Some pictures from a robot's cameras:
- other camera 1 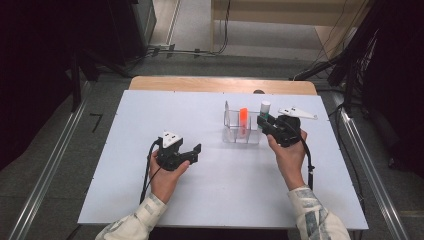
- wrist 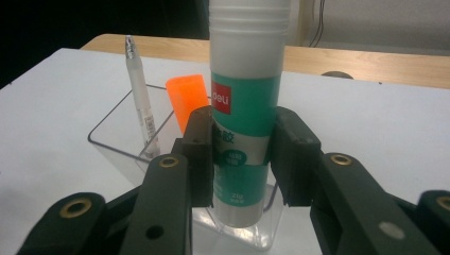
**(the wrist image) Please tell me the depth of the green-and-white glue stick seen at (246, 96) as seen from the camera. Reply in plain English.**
Looks like 3.3 in.

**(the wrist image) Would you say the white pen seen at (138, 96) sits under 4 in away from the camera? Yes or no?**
No

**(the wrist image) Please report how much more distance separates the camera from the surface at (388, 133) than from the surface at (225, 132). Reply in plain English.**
That's about 5.9 in.

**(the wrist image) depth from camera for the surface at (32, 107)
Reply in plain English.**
That's 14.6 in.

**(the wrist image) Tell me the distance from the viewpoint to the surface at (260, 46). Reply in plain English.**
3.0 in, roughly.

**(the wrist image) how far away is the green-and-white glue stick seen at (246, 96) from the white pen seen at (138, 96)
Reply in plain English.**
approx 4.8 in

